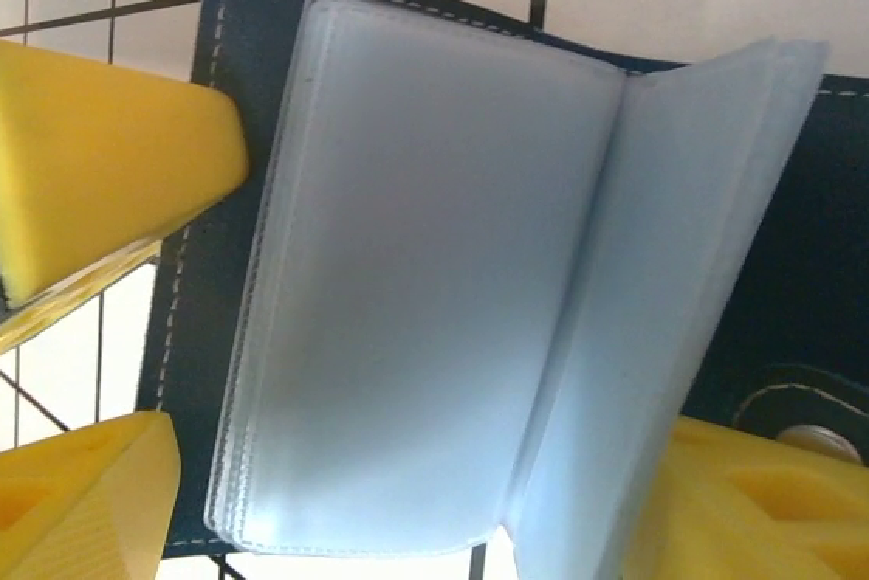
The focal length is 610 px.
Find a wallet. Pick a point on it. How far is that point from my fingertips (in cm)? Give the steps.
Where the fingertips would meet: pixel (386, 440), depth ≈ 9.3 cm
Wallet: pixel (375, 276), depth ≈ 8.7 cm
Ahead = object depth - fingertip depth = 8.7 - 9.3 = -0.6 cm
Right of the fingertips ≈ -0.2 cm
Down from the fingertips ≈ -2.6 cm
Total distance = sqrt(ahead^2 + right^2 + down^2) = sqrt((-0.6)^2 + (-0.2)^2 + (-2.6)^2) = 2.7 cm
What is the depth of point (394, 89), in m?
0.081
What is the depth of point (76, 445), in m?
0.078
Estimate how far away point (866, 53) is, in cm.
9.7
